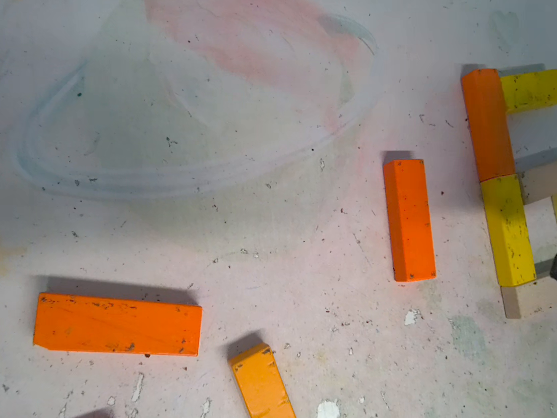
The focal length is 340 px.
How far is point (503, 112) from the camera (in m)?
0.30
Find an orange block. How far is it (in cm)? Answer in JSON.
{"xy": [77, 322], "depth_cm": 18.8}
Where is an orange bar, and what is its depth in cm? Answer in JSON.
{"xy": [407, 196], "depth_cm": 26.1}
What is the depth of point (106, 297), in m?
0.21
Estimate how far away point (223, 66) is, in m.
0.23
